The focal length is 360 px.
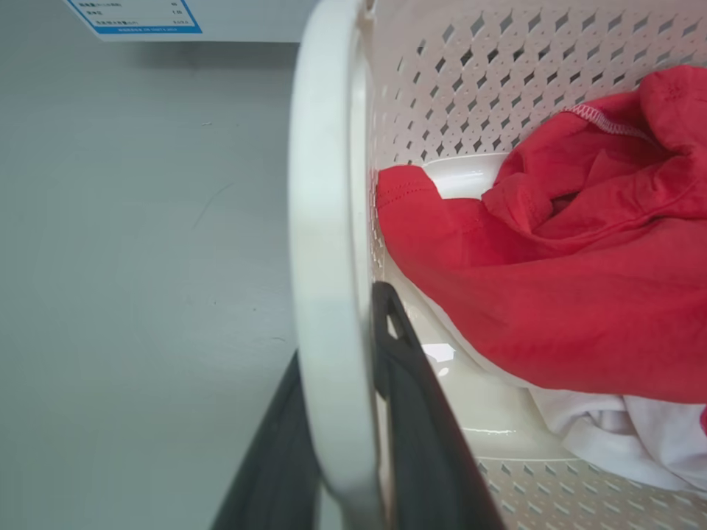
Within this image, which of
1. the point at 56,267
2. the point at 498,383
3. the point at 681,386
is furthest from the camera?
the point at 56,267

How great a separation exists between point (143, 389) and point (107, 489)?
6.2 centimetres

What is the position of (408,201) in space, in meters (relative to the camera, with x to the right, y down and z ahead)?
(0.026, -0.030, 0.171)

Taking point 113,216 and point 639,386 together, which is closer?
point 639,386

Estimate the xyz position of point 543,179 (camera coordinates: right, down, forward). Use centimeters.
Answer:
(10.1, -4.5, 19.0)

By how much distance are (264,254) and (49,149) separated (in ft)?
0.560

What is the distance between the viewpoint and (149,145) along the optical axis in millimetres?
254

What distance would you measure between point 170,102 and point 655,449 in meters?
0.346

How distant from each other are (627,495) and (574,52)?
208 mm

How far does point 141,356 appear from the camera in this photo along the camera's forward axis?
0.225 meters

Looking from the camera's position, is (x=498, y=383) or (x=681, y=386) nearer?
(x=681, y=386)

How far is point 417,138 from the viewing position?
0.190 m

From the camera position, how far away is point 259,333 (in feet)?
0.760

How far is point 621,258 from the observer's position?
13.8cm

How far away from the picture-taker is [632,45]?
0.511 ft

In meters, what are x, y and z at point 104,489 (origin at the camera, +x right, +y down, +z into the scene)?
(-0.151, 0.137, 0.208)

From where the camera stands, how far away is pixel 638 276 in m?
0.136

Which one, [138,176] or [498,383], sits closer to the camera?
[498,383]

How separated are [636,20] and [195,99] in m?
0.260

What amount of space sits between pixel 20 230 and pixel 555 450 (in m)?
0.356

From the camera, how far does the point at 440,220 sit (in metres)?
0.168

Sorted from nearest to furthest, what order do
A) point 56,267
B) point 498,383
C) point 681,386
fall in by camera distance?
point 681,386 → point 498,383 → point 56,267

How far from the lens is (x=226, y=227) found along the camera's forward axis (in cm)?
24.5
